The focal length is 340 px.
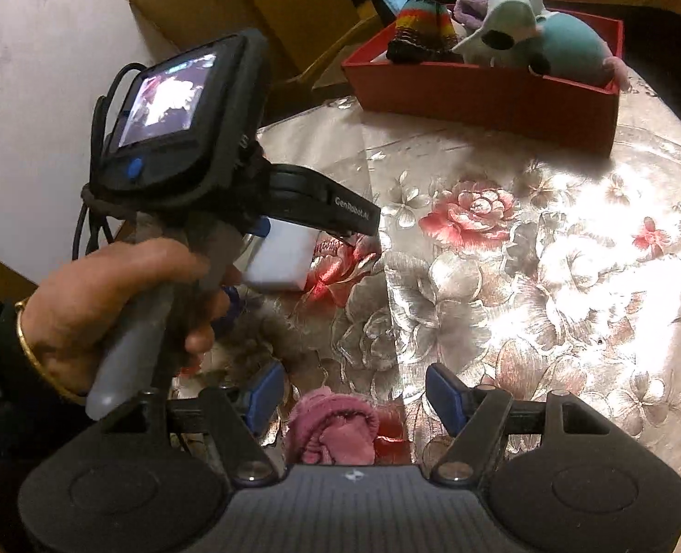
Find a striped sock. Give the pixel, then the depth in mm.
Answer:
(422, 26), 247 mm

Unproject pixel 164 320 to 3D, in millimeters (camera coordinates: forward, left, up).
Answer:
(142, 81, -19)

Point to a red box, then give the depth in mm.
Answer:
[489, 95], 248 mm

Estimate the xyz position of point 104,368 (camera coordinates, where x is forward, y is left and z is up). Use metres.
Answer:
(0.124, 0.106, -0.040)

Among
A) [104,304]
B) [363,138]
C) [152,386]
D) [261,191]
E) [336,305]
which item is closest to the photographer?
[104,304]

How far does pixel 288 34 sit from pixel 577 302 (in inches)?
34.06

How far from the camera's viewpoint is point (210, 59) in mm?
128

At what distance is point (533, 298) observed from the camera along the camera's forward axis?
7.88 inches

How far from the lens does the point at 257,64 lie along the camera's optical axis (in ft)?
0.43

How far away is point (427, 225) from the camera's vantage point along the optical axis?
262 millimetres

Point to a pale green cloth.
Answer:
[508, 19]

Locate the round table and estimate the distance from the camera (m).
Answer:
(558, 269), 0.200 m

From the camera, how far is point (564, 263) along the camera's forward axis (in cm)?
19.9

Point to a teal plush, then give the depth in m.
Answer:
[571, 45], 0.167 m

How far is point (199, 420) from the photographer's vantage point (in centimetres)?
8.1

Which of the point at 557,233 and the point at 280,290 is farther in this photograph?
the point at 280,290

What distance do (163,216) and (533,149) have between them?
11.14 inches

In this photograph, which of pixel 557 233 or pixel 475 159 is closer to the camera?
pixel 557 233

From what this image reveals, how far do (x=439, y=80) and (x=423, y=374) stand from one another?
0.831 ft

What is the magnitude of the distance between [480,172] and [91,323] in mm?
286

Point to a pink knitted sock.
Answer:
(334, 427)

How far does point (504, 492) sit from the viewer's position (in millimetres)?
46

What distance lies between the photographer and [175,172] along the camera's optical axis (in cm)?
12.2
